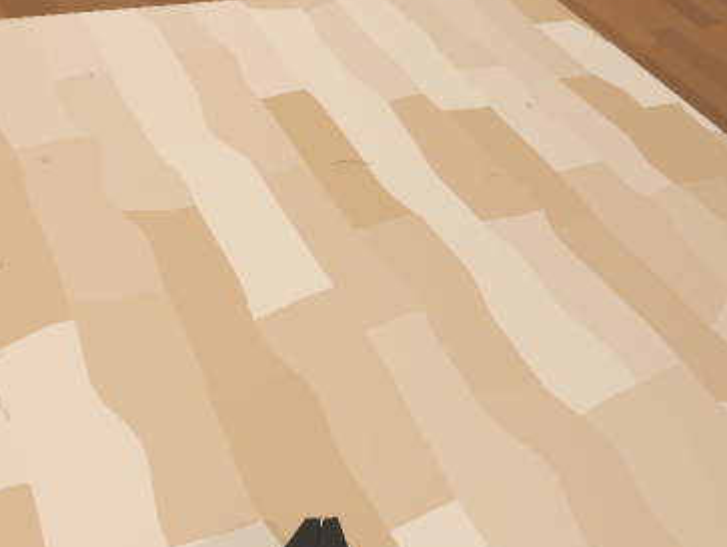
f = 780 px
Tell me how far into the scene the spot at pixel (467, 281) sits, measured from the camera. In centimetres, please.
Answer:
21.6 cm
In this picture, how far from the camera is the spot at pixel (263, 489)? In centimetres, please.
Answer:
16.0 cm
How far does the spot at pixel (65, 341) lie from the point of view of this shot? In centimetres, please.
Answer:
17.8 cm
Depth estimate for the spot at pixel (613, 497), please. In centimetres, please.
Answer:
17.4 cm
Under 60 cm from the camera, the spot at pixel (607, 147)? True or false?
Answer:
true
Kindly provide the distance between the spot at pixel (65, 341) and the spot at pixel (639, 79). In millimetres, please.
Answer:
249 mm
